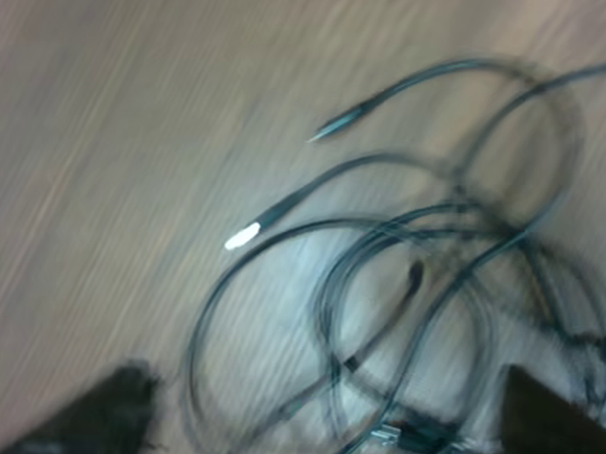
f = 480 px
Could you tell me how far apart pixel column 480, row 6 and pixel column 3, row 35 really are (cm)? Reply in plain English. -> Straight-line distance, pixel column 480, row 6 to pixel column 3, row 35: 32.8 centimetres.
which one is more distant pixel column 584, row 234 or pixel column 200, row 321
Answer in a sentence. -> Of pixel column 584, row 234 and pixel column 200, row 321, the one sitting further away is pixel column 200, row 321.
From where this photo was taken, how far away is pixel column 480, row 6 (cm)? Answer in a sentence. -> The scene depth at pixel column 480, row 6 is 27.9 centimetres.
